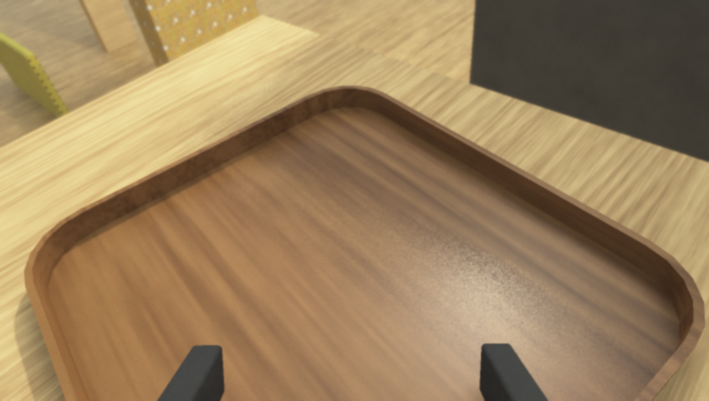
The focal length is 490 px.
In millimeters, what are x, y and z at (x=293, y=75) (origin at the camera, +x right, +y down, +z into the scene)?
(-40, -82, 319)

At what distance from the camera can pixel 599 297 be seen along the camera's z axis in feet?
0.580

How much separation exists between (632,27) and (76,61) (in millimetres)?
2568

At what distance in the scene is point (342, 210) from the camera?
0.221 m

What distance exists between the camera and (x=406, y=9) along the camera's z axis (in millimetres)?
2465

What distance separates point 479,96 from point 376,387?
18.3cm

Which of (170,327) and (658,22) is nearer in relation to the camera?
(170,327)

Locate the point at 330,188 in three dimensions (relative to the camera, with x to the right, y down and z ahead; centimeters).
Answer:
(-1.1, -0.6, 23.3)

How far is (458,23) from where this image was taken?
2.297 m

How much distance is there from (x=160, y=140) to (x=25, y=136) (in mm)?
91

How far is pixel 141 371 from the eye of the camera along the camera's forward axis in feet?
0.570

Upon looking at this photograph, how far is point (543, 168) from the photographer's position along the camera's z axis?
23.3cm

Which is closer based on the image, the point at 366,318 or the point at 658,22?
the point at 366,318

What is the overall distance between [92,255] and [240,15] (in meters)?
1.553

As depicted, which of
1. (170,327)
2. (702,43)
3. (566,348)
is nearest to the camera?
(566,348)

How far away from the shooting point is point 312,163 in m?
0.248

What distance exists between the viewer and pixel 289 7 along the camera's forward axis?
2634 millimetres

